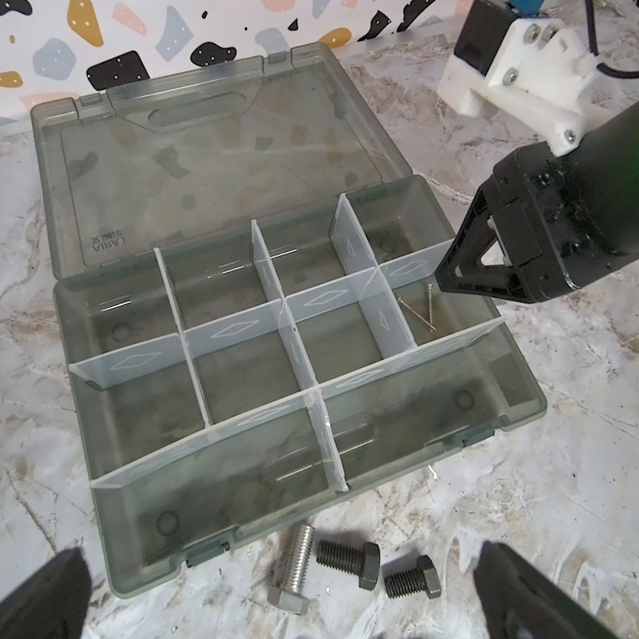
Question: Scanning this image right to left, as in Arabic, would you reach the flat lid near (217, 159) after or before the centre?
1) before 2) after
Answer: 2) after

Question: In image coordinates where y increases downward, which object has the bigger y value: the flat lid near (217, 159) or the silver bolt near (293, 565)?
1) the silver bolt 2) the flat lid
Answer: 1) the silver bolt

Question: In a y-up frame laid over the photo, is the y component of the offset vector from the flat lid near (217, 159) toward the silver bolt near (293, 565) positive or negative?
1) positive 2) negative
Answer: 2) negative

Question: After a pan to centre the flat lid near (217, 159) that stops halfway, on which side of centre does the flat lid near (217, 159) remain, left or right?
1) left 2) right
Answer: 1) left

